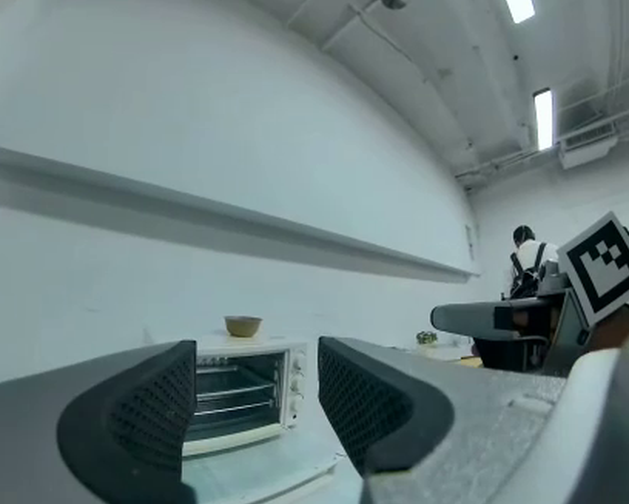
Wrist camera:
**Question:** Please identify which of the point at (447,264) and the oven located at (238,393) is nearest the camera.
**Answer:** the oven located at (238,393)

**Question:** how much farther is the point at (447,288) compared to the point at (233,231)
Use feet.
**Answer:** 6.1 feet

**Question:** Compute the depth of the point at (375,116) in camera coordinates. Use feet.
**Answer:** 6.2 feet

